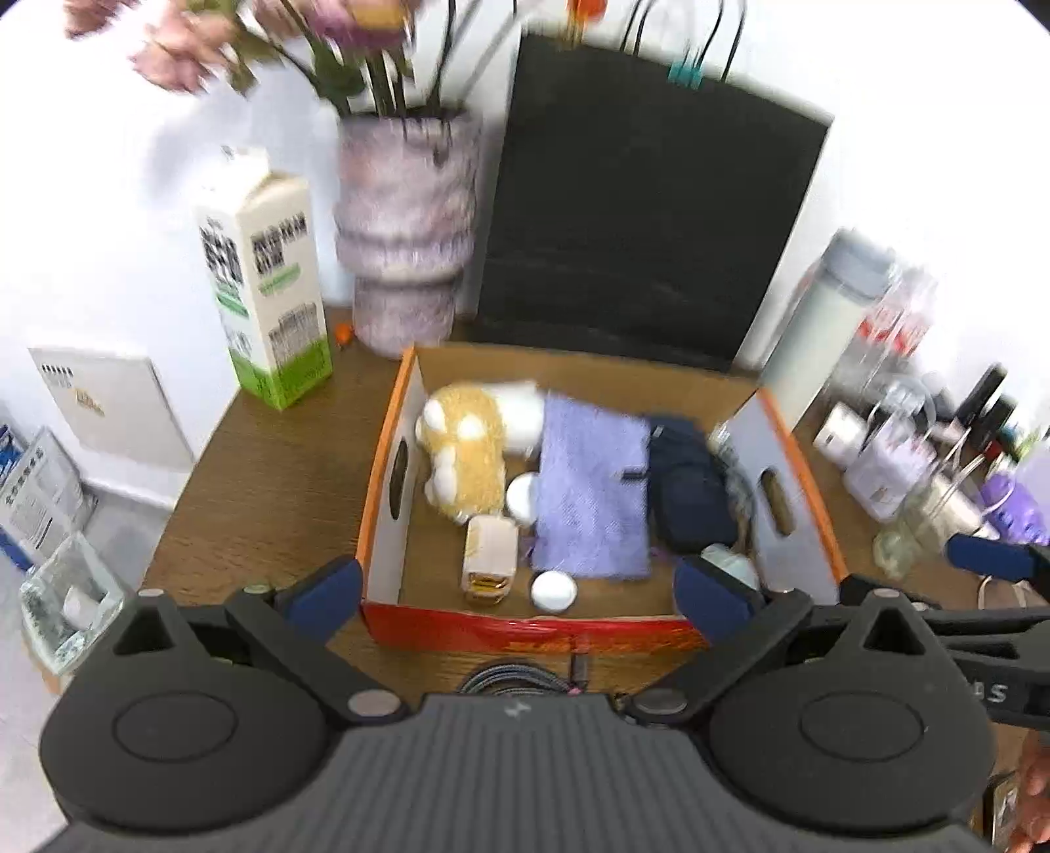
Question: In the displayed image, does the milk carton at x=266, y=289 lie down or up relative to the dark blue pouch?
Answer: up

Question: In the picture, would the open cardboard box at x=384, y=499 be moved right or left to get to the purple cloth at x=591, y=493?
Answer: right

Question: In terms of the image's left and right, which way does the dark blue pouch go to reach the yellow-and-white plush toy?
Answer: left

